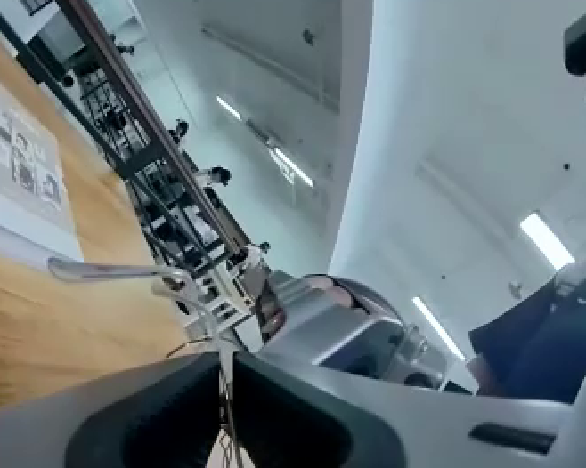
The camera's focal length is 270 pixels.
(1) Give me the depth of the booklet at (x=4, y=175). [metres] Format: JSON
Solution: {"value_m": 0.165}
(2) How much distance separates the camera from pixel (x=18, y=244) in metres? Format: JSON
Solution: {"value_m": 0.168}
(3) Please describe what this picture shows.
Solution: A tilted wide-angle view shows dark gripper fingers near a wooden surface with printed paper and a curved metallic object, in a large room with ceiling lights and several people in the background.
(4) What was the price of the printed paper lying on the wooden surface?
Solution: The photo cannot tell its price.
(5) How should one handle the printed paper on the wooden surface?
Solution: Gently, by the edges, avoiding creases.
